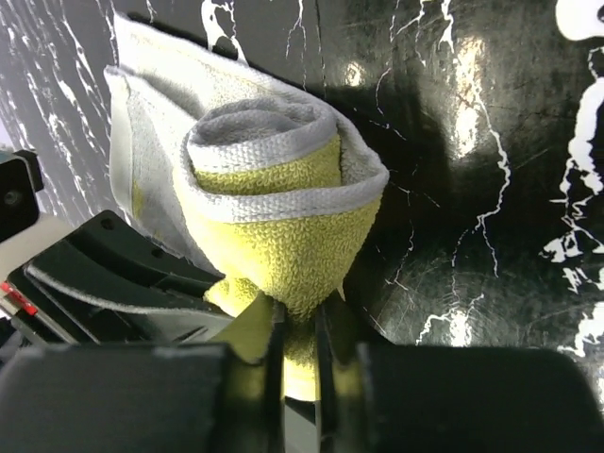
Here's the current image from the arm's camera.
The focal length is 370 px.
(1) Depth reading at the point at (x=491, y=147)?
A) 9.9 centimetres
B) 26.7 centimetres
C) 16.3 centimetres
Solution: A
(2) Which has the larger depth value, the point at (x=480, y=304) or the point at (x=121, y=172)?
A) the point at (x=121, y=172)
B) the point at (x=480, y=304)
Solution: A
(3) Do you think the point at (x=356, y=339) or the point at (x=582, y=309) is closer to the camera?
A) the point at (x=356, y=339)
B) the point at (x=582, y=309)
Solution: A
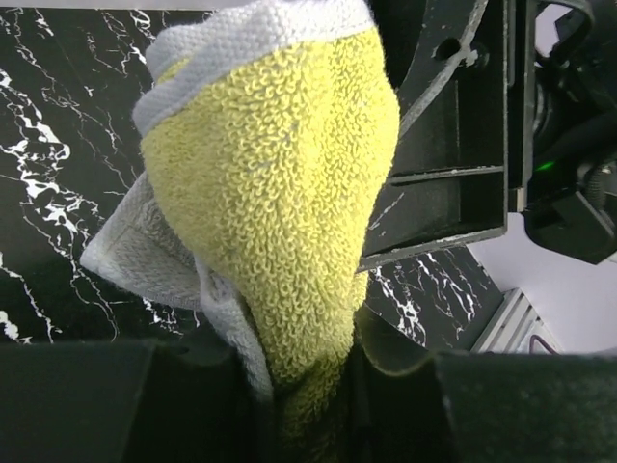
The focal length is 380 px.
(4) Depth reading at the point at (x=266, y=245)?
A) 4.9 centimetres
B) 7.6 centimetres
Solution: B
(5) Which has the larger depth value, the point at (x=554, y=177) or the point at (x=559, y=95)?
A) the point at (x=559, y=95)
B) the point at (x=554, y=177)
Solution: B
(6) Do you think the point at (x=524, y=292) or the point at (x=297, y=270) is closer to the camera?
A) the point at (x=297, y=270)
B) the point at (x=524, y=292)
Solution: A
